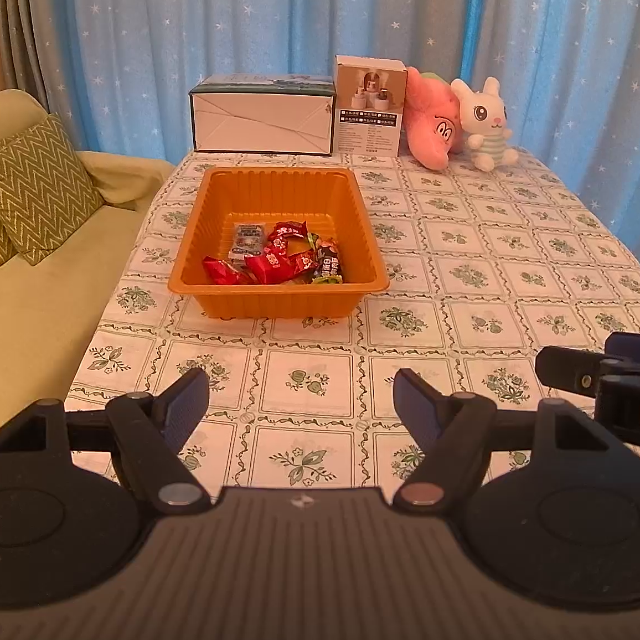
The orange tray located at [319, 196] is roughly 21.3 cm across.
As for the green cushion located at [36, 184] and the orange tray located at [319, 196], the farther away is the green cushion.
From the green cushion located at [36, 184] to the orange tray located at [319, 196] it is 94.0 cm.
